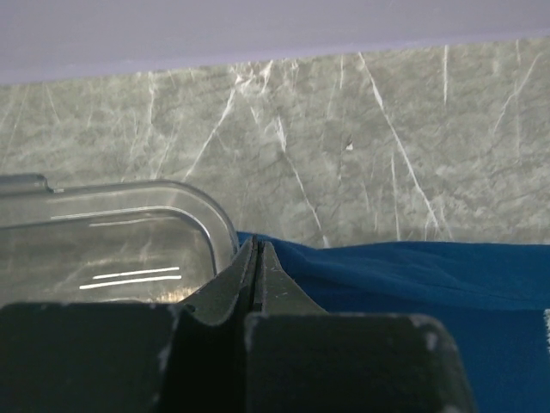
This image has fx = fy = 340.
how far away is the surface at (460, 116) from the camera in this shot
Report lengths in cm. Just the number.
31.4
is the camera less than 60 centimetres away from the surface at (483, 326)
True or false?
True
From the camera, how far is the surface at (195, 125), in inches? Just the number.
11.1
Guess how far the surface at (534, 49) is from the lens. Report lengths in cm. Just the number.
34.3
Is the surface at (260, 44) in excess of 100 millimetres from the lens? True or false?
True
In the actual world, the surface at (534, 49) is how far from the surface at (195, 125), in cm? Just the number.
35.3
